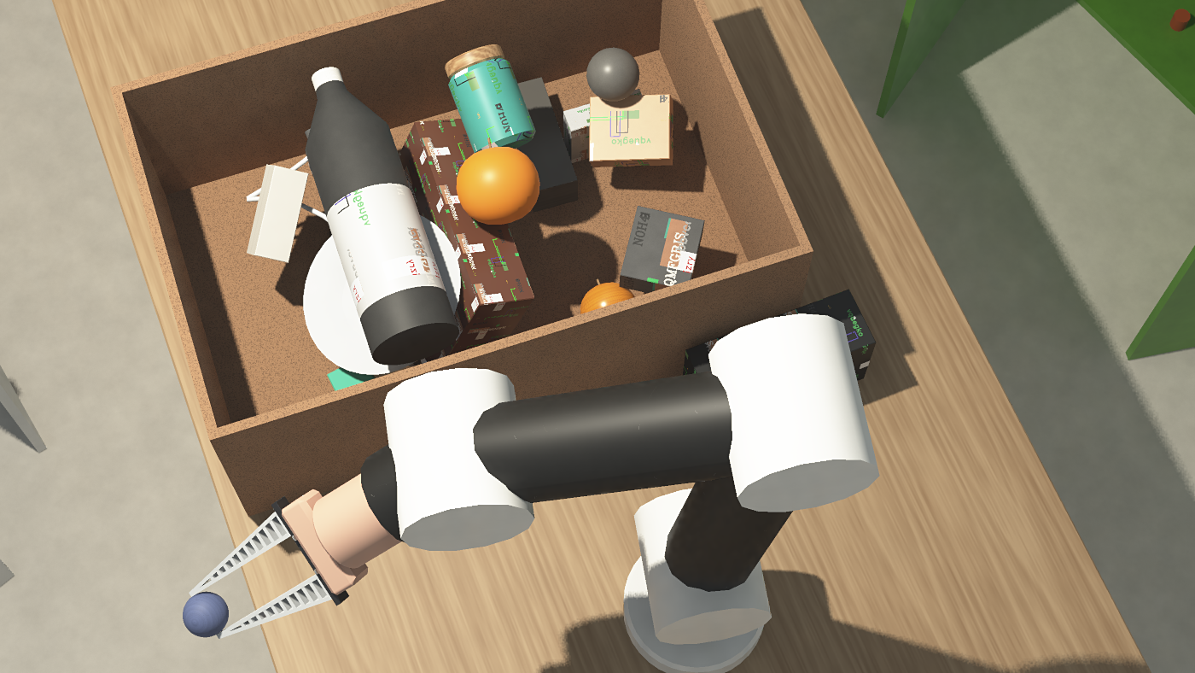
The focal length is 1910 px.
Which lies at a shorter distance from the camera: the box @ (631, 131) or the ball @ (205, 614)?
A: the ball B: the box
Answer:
A
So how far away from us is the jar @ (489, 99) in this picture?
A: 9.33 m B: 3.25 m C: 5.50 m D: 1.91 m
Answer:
D
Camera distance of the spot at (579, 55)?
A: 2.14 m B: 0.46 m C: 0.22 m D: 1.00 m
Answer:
A
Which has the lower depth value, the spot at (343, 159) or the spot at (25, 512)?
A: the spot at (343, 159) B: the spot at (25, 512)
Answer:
A
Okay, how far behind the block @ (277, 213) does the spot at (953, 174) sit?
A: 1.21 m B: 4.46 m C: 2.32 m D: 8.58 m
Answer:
A
